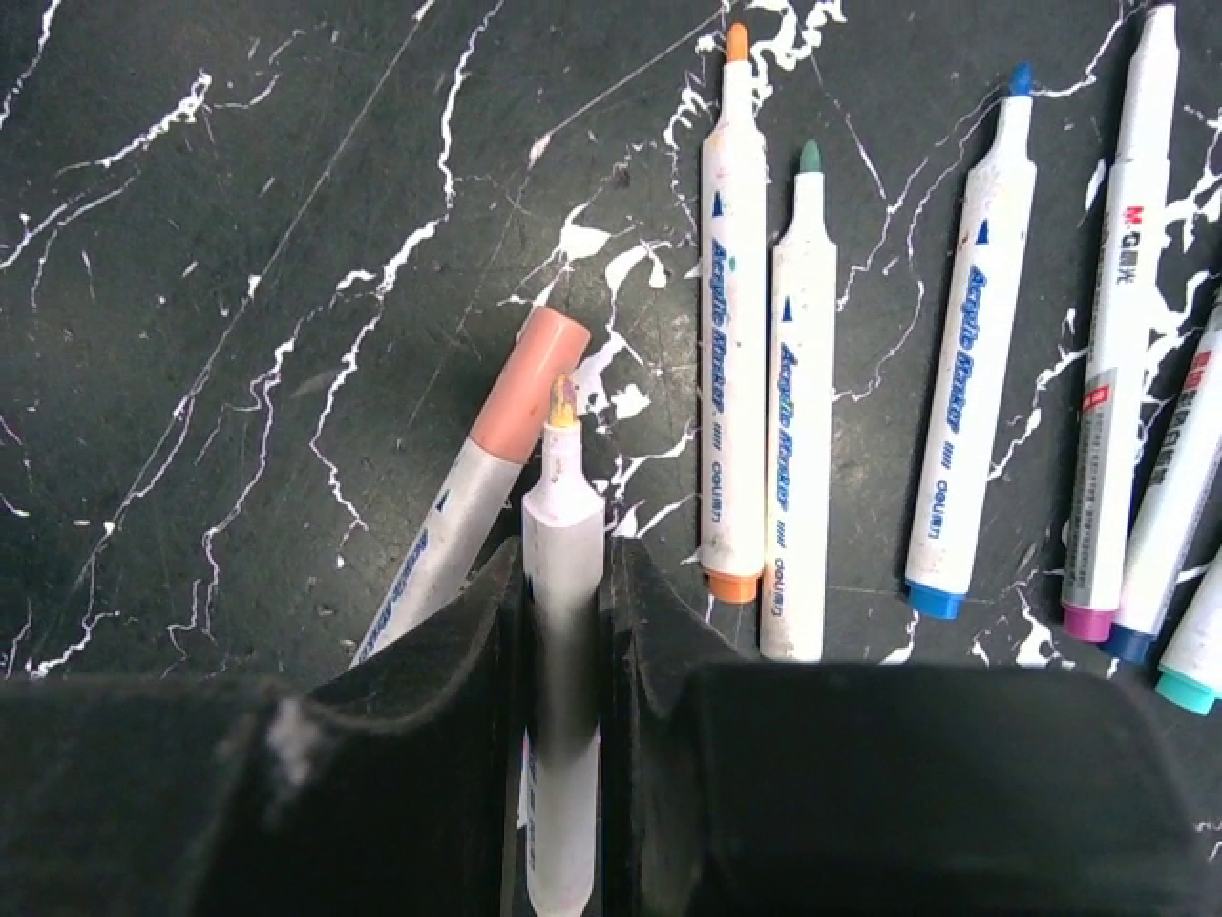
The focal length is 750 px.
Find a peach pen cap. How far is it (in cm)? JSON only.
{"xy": [548, 348], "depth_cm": 14.5}
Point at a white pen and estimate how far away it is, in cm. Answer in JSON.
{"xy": [1127, 277], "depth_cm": 15.0}
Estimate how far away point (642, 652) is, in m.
0.09
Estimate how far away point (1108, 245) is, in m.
0.15
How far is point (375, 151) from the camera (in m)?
0.15
